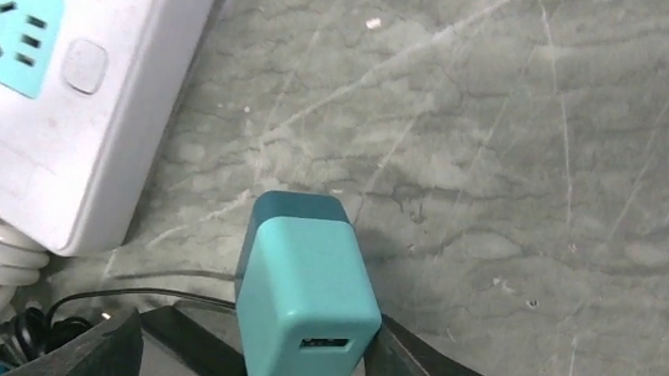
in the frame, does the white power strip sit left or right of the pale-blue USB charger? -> Left.
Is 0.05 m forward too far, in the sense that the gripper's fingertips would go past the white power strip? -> Nope.
